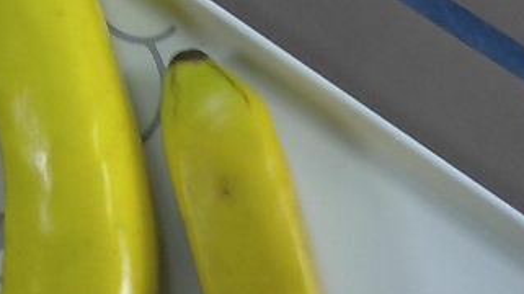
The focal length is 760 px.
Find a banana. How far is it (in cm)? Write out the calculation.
Pixel: (227, 164)
Edge pixels: (195, 260), (308, 235)
Apparent size = sqrt((308 - 195)^2 + (260 - 235)^2) = 116 px
True size: about 3.1 cm
Depth = focal length * true size / apparent size = 760 * 3.1 / 116 = 20.3 cm
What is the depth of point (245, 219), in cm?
20.0
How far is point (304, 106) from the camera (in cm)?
23.7
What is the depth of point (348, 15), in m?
0.246
